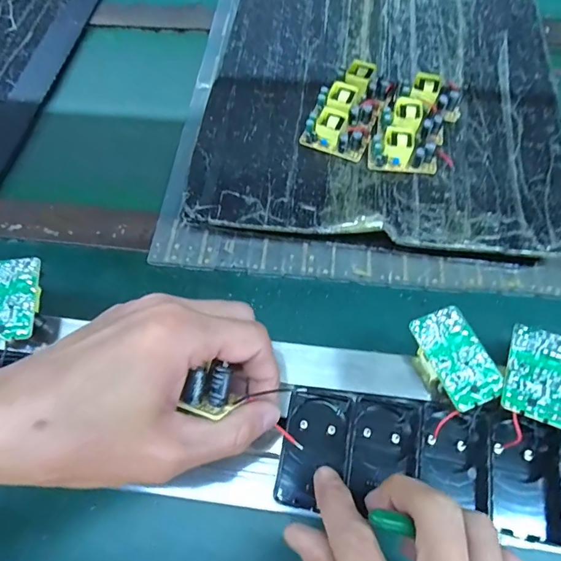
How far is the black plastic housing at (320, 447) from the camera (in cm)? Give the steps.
Edge pixels: (325, 390), (304, 509)
Actual span: about 8.1 cm
Apparent span = sqrt((325 - 304)^2 + (509 - 390)^2) = 121 px
Focal length: about 420 px
Distance from the camera = focal length * actual span / apparent span = 420 * 8.1 / 121 = 28.1 cm
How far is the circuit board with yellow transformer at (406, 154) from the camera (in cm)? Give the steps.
Edge pixels: (367, 156), (453, 162)
Actual span: about 8.1 cm
Apparent span = sqrt((453 - 367)^2 + (162 - 156)^2) = 86 px
Distance from the camera = focal length * actual span / apparent span = 420 * 8.1 / 86 = 39.6 cm
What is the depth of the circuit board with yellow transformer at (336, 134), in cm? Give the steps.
Edge pixels: (303, 132), (363, 153)
Actual span: about 6.3 cm
Apparent span = sqrt((363 - 303)^2 + (153 - 132)^2) = 64 px
Distance from the camera = focal length * actual span / apparent span = 420 * 6.3 / 64 = 41.3 cm
